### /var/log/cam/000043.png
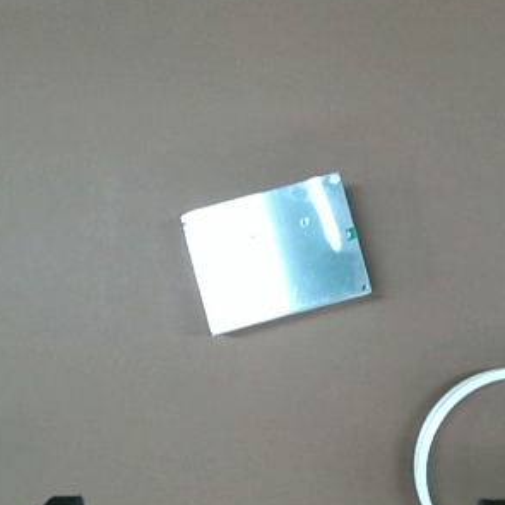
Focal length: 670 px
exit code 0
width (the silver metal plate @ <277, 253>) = 13.2 centimetres
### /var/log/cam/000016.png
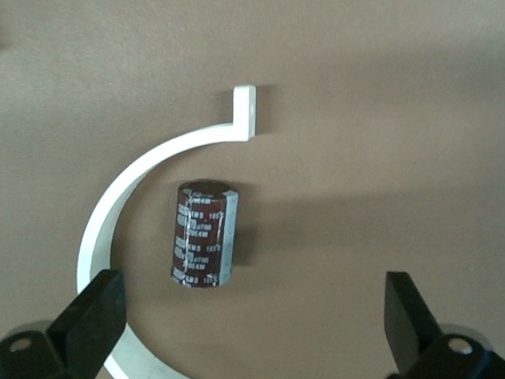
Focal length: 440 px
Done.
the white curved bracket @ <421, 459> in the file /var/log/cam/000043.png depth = 52.5 centimetres
